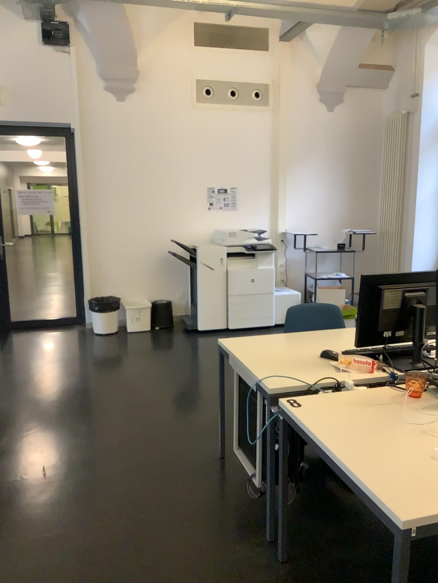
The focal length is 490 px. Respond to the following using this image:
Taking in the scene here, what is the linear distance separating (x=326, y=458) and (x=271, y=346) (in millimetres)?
1123

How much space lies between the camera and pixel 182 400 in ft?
12.3

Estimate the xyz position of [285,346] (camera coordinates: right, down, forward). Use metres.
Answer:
(0.37, 0.33, 2.67)

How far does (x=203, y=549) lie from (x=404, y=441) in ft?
3.59

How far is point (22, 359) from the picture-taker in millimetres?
4684

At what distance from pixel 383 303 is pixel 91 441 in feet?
6.55

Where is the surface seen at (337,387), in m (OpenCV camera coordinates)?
(0.51, 0.44, 2.10)

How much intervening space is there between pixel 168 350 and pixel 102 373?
2.75 ft

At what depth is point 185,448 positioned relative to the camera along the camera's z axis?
119 inches

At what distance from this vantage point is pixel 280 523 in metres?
2.13

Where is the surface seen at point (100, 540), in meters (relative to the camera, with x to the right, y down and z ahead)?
(-0.54, 1.16, 2.22)

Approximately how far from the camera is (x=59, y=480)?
2684 mm

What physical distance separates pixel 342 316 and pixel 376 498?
204 centimetres

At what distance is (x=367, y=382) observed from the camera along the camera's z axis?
2.11m

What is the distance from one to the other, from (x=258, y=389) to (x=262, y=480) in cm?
47

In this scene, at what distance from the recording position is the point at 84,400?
3742mm

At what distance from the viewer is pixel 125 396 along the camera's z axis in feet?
12.6

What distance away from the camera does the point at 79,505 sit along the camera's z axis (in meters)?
2.46
